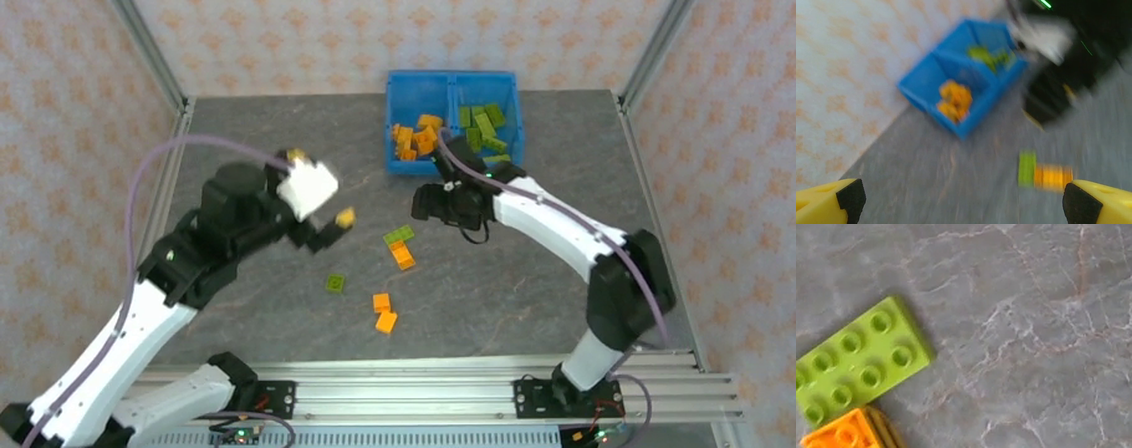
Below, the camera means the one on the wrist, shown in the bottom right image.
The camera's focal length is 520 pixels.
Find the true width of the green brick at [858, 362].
Approximately 0.032 meters.
